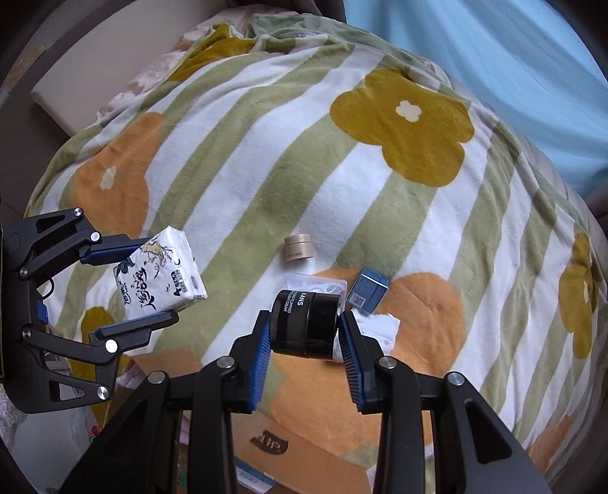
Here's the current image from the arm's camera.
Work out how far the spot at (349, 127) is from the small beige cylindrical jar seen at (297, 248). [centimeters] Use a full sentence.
The straight-line distance between the spot at (349, 127) and the small beige cylindrical jar seen at (297, 248) is 20.8 cm.
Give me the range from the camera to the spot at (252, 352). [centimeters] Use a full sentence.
The camera sees the spot at (252, 352) at a depth of 8.3 cm.
